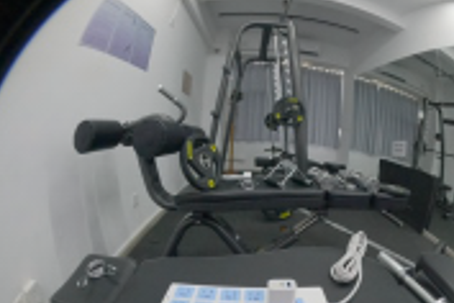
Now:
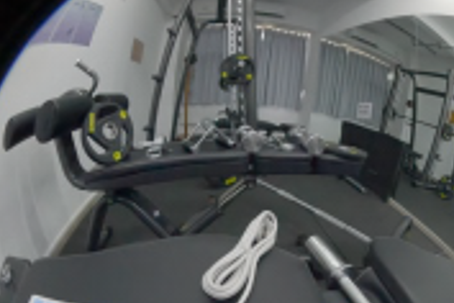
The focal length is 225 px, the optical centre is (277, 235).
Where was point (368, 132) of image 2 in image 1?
[405, 169]
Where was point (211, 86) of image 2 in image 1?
[255, 123]
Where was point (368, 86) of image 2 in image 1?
[399, 121]
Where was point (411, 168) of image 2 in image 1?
[442, 201]
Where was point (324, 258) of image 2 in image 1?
[391, 265]
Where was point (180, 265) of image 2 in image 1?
[309, 264]
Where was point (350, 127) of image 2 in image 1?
[388, 165]
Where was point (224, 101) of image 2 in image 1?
[268, 139]
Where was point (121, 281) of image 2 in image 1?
[268, 273]
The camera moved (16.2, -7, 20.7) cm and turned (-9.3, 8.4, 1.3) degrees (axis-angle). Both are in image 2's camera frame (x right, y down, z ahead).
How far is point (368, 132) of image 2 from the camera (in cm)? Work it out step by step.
Match in image 1: (405, 169)
Lens distortion: too large to triangulate
Estimated depth: about 231.5 cm
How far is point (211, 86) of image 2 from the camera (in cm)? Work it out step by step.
Match in image 1: (255, 123)
Lens distortion: too large to triangulate
Estimated depth: about 329.6 cm
